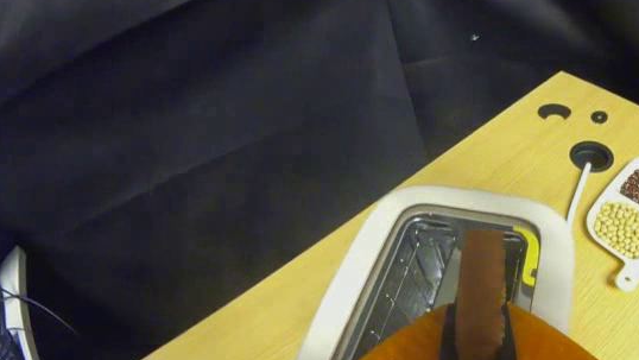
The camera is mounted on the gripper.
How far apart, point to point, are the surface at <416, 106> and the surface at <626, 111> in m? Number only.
0.442
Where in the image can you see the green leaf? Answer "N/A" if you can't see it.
N/A
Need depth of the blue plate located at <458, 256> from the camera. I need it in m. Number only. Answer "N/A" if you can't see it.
N/A
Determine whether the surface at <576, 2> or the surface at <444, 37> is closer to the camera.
surface at <576, 2>
